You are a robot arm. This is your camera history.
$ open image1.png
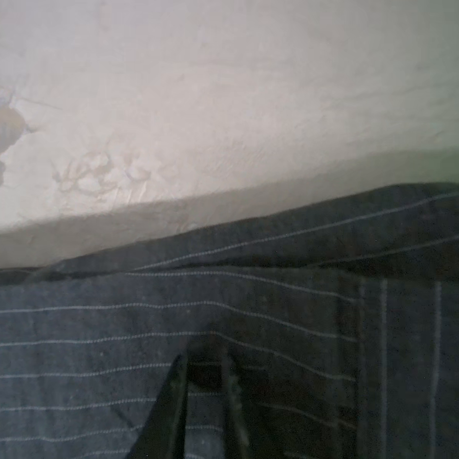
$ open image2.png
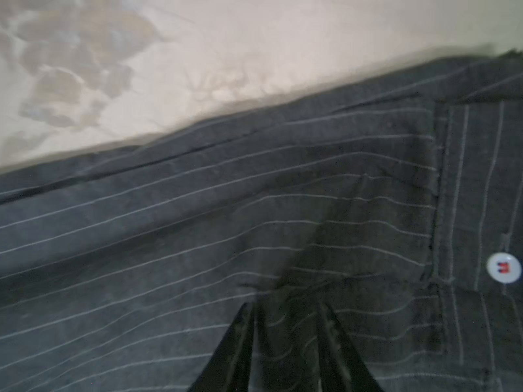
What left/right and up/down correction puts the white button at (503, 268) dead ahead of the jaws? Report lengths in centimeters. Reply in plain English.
To line the gripper up with the white button at (503, 268), it should move 9.4 cm to the right and 1.9 cm up.
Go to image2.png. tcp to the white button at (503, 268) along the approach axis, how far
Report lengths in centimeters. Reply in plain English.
Only counting the approach direction, the white button at (503, 268) is forward of the fingertip plane by 0.8 cm.
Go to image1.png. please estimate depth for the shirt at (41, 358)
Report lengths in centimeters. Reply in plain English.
The z-distance from the camera to the shirt at (41, 358) is 10.7 cm.
